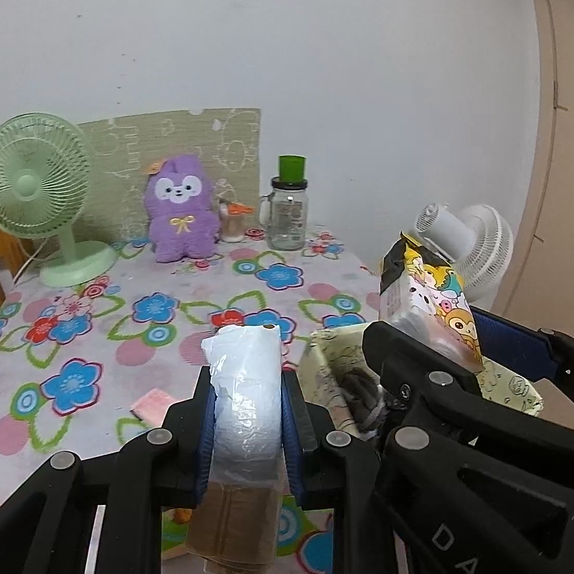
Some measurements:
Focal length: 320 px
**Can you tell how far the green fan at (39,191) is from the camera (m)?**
about 0.396 m

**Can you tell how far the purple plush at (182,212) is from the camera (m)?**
about 0.574 m

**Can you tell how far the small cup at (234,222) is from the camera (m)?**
about 0.647 m

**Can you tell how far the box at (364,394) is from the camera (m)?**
about 0.265 m

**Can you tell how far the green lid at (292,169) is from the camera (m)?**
about 0.557 m

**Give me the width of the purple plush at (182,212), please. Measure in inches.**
about 5.1 in

